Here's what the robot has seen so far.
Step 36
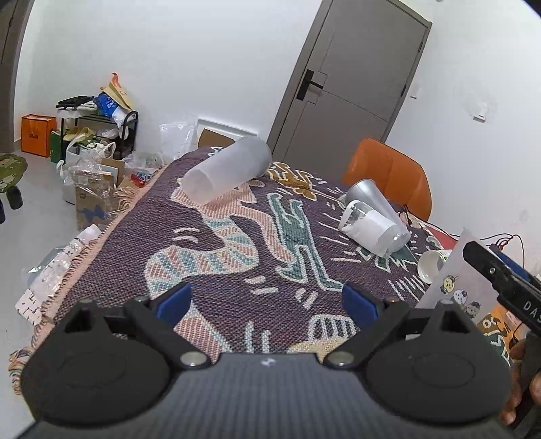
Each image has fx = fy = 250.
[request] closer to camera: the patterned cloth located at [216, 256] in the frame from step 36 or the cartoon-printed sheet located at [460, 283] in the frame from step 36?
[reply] The cartoon-printed sheet
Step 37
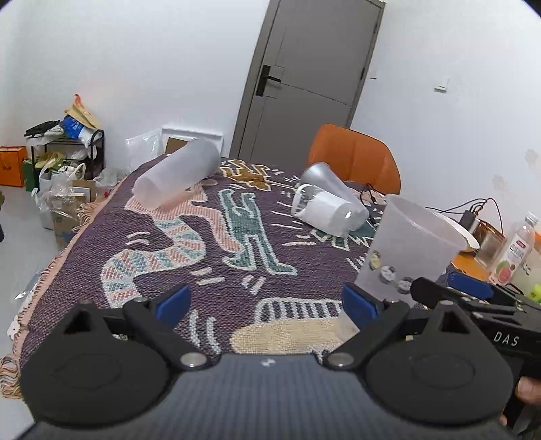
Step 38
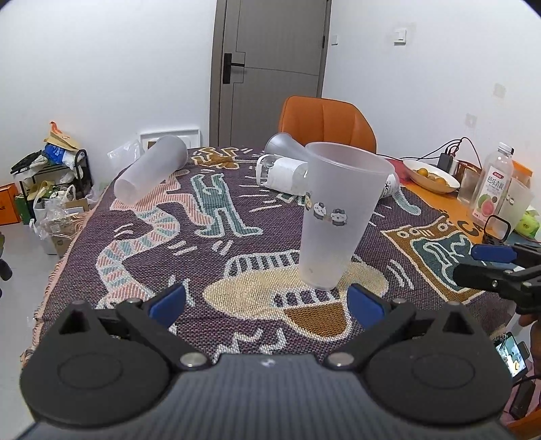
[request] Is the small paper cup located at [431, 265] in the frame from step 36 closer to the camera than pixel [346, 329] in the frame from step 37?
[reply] No
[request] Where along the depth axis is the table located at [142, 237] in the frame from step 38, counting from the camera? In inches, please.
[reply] 13.2 inches
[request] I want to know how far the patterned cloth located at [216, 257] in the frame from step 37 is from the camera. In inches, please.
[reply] 12.2 inches
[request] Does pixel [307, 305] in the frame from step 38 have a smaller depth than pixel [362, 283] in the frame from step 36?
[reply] Yes
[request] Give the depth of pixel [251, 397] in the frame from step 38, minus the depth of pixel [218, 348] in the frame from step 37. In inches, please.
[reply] -6.1 inches
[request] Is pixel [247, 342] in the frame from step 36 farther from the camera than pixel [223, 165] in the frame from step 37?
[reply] No
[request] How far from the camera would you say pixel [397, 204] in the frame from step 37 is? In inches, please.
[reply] 8.1 inches
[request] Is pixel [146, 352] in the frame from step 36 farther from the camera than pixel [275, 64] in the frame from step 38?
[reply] No
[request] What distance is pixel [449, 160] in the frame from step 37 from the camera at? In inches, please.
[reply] 38.2 inches
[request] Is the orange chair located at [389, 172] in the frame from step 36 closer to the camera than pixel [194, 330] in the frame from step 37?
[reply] No
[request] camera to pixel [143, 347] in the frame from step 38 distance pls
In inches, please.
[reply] 2.4 inches
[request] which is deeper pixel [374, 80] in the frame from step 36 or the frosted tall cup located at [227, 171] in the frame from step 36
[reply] Pixel [374, 80] in the frame from step 36
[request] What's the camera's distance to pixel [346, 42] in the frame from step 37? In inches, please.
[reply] 58.7 inches
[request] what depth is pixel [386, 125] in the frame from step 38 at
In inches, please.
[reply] 48.7 inches
